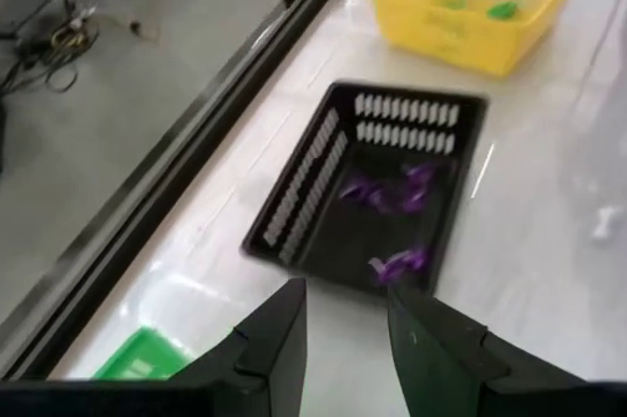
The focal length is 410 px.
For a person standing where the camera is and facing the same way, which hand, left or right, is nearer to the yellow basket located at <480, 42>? right
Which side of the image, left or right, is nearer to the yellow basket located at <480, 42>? right
